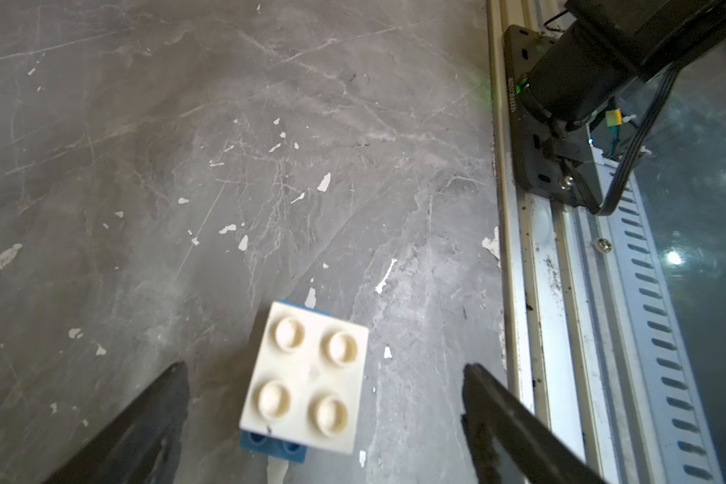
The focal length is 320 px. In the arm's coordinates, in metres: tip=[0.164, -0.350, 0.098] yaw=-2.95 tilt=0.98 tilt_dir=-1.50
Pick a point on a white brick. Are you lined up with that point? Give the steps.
White brick: pixel (308, 394)
Spot straight below the gripper: (321, 381)
Error right in the picture ≈ -0.005 m
Error up in the picture ≈ -0.003 m
Picture right, in the arm's axes = (cos(yaw), sin(yaw)) = (cos(-2.95), sin(-2.95)) = (-0.982, -0.190)
Picture up, in the arm's axes = (-sin(yaw), cos(yaw)) = (0.190, -0.982)
Move = error right × picture right + error up × picture up = -0.005 × (-0.982, -0.190) + (-0.003) × (0.190, -0.982) = (0.004, 0.004) m
New position = tip + move = (0.164, -0.350) + (0.004, 0.004) = (0.168, -0.346) m
Distance to move = √(0.004² + 0.004²) = 0.006 m
Lined up (within 0.02 m)? 0.006 < 0.02, so yes
